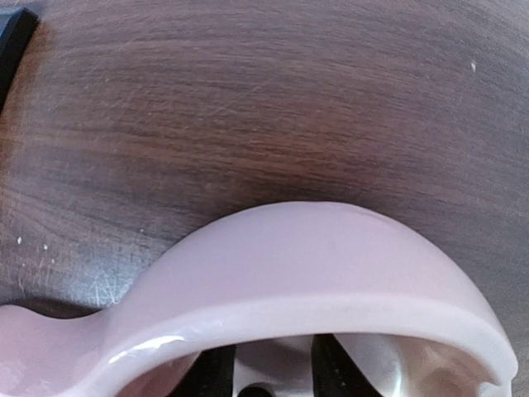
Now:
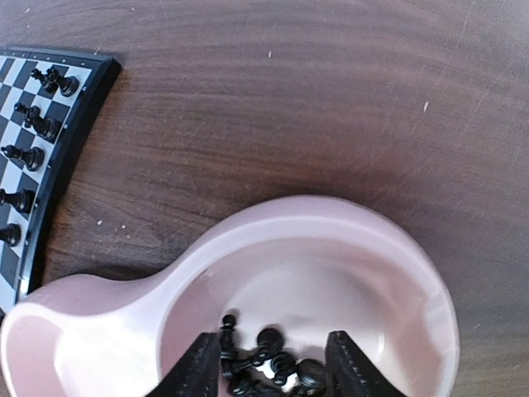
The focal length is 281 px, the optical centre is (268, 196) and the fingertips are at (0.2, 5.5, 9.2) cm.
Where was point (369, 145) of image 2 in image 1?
[401, 117]
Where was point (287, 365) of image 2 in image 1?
out of view
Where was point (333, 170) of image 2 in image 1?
[348, 157]
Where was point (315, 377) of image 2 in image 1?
out of view
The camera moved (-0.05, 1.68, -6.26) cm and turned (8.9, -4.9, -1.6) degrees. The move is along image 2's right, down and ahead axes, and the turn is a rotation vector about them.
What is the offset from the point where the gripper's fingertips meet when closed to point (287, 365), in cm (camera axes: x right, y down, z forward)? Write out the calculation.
Match in image 1: out of view, so can't triangulate
Depth by eye ≈ 13.5 cm
Right of the camera ≈ 1.0 cm
Down from the camera ≈ 9.3 cm
Offset = (right, down, depth) - fingertips = (1.0, 9.3, 13.5) - (0.2, 5.5, 9.2) = (0.8, 3.8, 4.3) cm
Between the fingers? no
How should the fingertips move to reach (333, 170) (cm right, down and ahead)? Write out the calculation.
Match in image 1: (348, 157)
Lens distortion: small
Corrected for the turn = (348, 157) rotated by (-8.9, 4.9, 1.6) degrees = (374, 203)
Parallax in x = 374 - 333 = 41 px
Pixels from centre = 374 - 268 = 106 px
Depth = (focal length × move right - pixels from centre × move ahead) / parallax = (281 × (-0.05) - 106 × (-6.26)) / 41 = (-14.05 - (-663.56)) / 41 = 649.51 / 41 = 15.8 cm
Right of the camera = (x - centre x) × depth / focal length = (333 - 268) × 15.8 / 281 = 3.7 cm
Down from the camera = (y - centre y) × depth / focal length = (170 - 196) × 15.8 / 281 = -1.5 cm
Offset = (right, down, depth) - fingertips = (3.7, -1.5, 15.8) - (0.2, 5.5, 9.2) = (3.5, -7.0, 6.6) cm
Between the fingers? no
